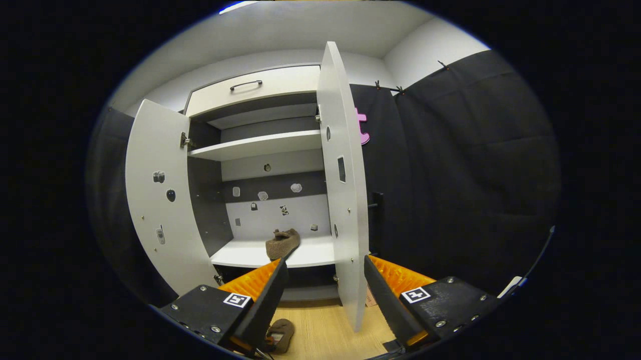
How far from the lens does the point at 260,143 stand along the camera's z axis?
48.7cm

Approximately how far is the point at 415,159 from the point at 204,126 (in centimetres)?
119.4

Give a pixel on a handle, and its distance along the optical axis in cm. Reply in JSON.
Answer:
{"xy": [245, 85], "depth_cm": 40.9}

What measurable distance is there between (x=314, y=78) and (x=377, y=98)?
72.3 centimetres

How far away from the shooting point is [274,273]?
109 millimetres

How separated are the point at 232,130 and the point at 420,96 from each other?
1.208m

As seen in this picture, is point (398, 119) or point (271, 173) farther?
point (398, 119)

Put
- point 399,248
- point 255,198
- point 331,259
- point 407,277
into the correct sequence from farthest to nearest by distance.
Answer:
point 399,248 > point 255,198 > point 331,259 > point 407,277

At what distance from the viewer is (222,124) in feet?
1.911

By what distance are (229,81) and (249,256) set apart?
29.52 inches

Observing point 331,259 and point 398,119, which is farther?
point 398,119

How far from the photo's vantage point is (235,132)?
657 mm

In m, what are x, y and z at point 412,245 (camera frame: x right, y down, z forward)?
(0.602, 0.460, 0.856)

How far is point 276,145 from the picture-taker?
1.790ft

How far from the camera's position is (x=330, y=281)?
1.728 ft

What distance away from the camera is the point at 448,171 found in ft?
2.243

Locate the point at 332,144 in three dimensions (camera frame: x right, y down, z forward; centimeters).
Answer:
(2.1, -8.4, 29.2)

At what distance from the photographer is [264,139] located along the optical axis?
451 mm
